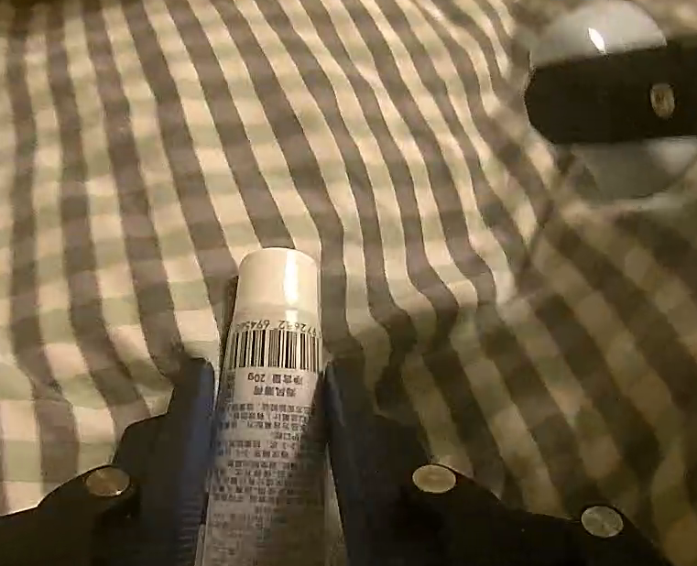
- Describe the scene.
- A white tube with printed text sits between two dark gripper jaws. Beneath it is a rumpled checked cloth in cream, grey and pale green. At the upper right is a pale, shiny rounded object with a dark band across it.
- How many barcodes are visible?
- One barcode
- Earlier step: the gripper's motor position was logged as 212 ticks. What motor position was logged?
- 212 ticks
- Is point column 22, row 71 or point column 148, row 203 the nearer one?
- Point column 148, row 203, it seems.
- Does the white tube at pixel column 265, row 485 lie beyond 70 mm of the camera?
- Yes
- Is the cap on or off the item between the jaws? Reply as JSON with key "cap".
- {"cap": "on"}
